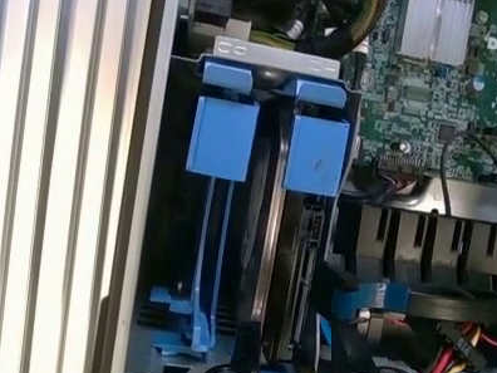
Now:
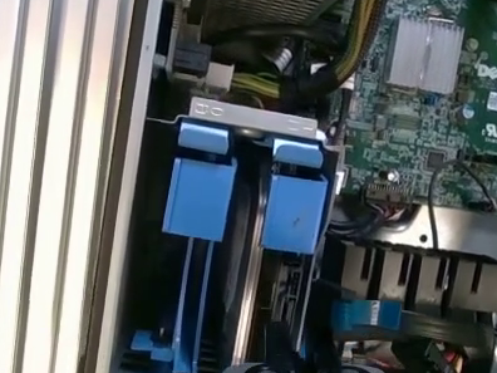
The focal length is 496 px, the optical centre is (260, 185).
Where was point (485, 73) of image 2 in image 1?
[494, 46]
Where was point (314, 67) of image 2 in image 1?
[328, 30]
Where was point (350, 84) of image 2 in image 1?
[364, 49]
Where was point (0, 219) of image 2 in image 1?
[11, 190]
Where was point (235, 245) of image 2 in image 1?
[253, 198]
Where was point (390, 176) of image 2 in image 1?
[402, 147]
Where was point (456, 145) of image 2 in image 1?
[466, 117]
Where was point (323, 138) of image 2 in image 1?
[344, 82]
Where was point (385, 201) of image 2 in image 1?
[397, 172]
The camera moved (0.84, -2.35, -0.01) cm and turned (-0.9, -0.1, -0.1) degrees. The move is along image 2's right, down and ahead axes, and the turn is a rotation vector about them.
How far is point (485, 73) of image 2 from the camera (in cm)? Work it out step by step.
Match in image 1: (494, 46)
Lens distortion: small
With the camera's turn undone = (494, 46) rotated by (0.9, 0.1, 0.1) degrees = (496, 38)
Shift in y = 38 − 73 = -35 px
Pixels from centre = 38 − 185 = -147 px
Depth = (focal length × move down − pixels from centre × move ahead) ÷ shift = (496 × (-2.35) − (-147) × (-0.01)) ÷ (-35) = (-1165.6 − 1.47) ÷ (-35) = -1167.07 ÷ (-35) = 33.3 cm
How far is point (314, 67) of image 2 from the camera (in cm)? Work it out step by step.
Match in image 1: (328, 30)
Lens distortion: small
With the camera's turn undone = (328, 30) rotated by (0.9, 0.1, 0.1) degrees = (330, 21)
Shift in y = 21 − 67 = -46 px
Pixels from centre = 21 − 185 = -164 px
Depth = (focal length × move down − pixels from centre × move ahead) ÷ shift = (496 × (-2.35) − (-164) × (-0.01)) ÷ (-46) = (-1165.6 − 1.64) ÷ (-46) = -1167.24 ÷ (-46) = 25.4 cm
